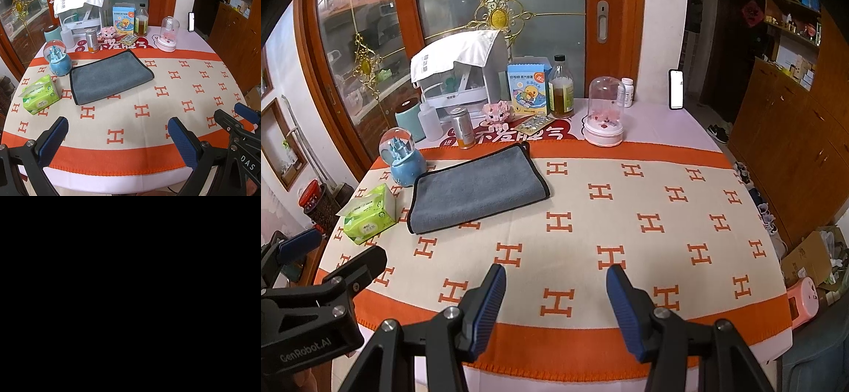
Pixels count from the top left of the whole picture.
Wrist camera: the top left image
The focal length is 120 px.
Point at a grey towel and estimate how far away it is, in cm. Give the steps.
Pixel: (110, 77)
Edge pixels: (70, 88), (144, 64)
Apparent span = sqrt((144 - 70)^2 + (88 - 64)^2) = 78 px
Physical span: about 29.8 cm
Depth = focal length * physical span / apparent span = 120 * 29.8 / 78 = 45.8 cm
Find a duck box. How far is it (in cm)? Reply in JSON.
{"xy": [123, 19], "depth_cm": 61.1}
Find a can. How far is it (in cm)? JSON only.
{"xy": [92, 41], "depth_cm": 52.1}
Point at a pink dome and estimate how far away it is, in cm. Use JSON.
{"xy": [169, 34], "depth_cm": 51.2}
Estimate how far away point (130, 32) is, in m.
0.664
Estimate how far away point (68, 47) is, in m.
0.610
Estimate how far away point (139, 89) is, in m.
0.425
